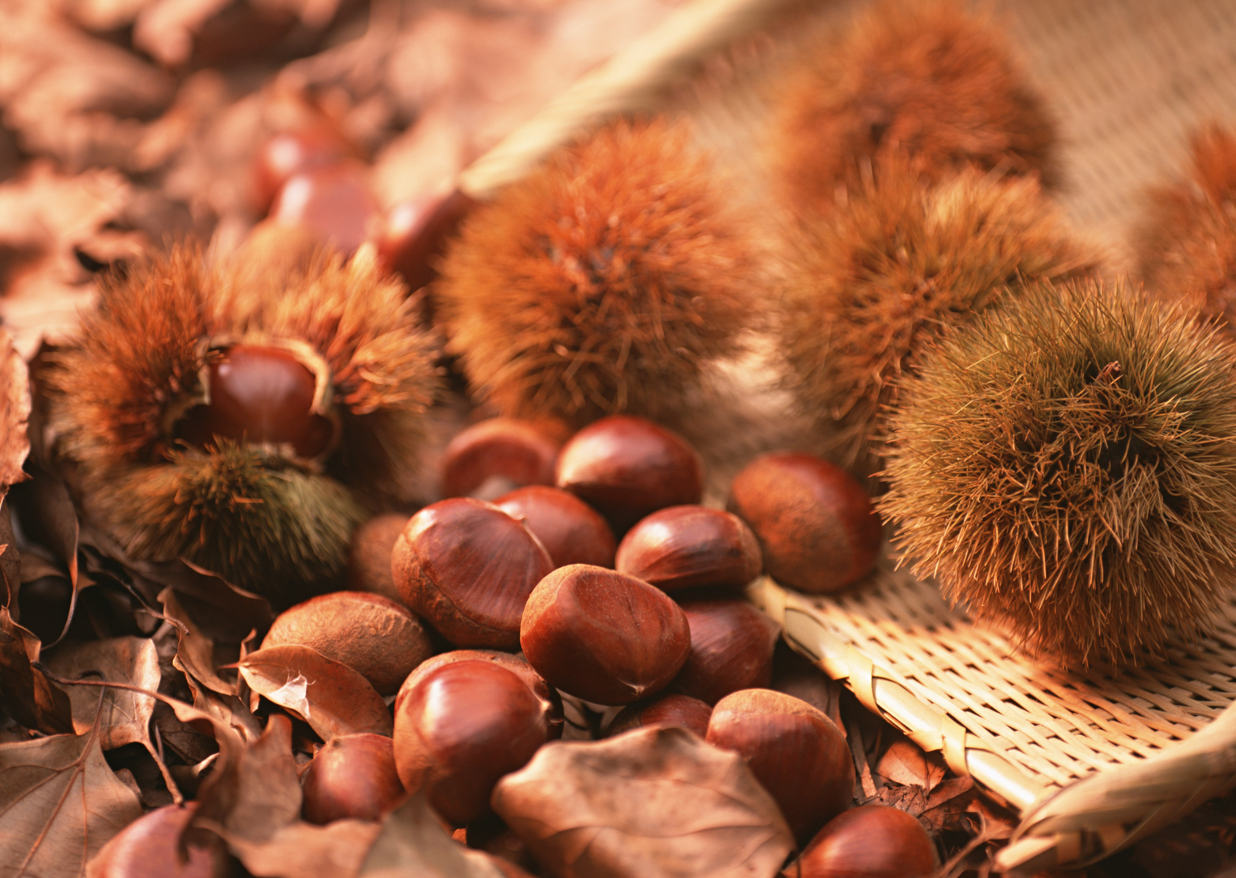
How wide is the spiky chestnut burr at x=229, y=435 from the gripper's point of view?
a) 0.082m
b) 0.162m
a)

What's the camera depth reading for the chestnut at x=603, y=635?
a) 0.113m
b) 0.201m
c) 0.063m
b)

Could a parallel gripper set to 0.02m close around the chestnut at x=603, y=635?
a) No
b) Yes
a)

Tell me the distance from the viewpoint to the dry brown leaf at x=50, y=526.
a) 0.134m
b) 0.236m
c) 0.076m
b)

